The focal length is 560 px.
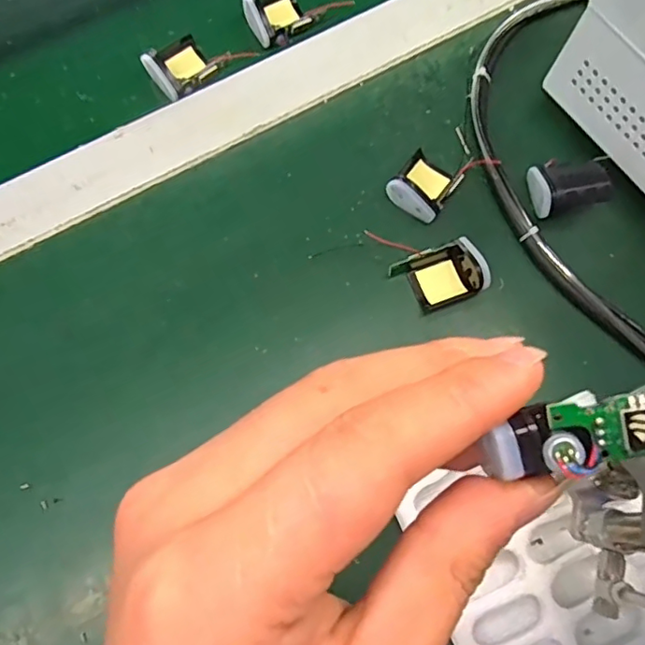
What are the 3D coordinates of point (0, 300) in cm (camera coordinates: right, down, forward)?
(-19.6, -1.3, 34.0)

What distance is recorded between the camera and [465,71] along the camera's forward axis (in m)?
0.399

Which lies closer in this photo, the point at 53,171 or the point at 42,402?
the point at 42,402

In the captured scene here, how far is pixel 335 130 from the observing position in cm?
38.5

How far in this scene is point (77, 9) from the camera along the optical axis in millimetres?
415

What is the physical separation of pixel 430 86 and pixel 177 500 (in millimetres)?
369

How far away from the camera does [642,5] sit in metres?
0.290

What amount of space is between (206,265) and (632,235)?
0.894 feet

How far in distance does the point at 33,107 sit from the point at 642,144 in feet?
1.326

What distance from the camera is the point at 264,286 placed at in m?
0.348

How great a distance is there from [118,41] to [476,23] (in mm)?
263

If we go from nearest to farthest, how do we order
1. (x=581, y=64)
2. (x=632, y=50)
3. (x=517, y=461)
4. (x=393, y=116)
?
(x=517, y=461) < (x=632, y=50) < (x=581, y=64) < (x=393, y=116)

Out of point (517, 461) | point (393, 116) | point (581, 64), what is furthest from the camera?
point (393, 116)

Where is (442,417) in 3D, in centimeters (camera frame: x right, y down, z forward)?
(2.3, 1.8, 10.8)

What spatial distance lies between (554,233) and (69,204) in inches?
12.45

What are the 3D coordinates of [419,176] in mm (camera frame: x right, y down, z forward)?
(65, -98, 373)

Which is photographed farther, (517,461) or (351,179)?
(351,179)

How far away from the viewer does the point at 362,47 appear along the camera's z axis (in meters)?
0.401

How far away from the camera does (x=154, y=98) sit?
40.1 centimetres

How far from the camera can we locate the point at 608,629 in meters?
0.291

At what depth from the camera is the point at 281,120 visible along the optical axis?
1.259 ft

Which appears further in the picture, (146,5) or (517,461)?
(146,5)

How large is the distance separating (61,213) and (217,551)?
0.325m
